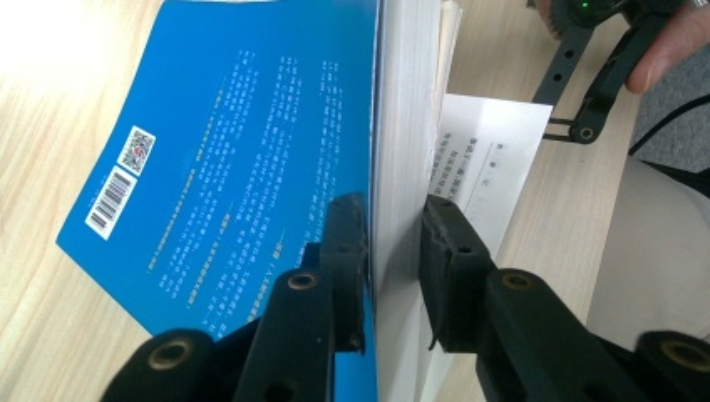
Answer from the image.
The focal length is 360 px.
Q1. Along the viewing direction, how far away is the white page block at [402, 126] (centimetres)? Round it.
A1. approx. 9 cm

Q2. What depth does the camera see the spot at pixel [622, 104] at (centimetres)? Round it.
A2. approx. 26 cm

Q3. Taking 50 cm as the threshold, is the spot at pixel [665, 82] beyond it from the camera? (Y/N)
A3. Y

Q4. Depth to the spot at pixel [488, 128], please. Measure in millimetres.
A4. approx. 173 mm

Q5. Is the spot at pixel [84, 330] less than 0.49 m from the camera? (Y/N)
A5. Y

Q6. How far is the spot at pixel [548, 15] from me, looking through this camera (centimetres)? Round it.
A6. approx. 17 cm

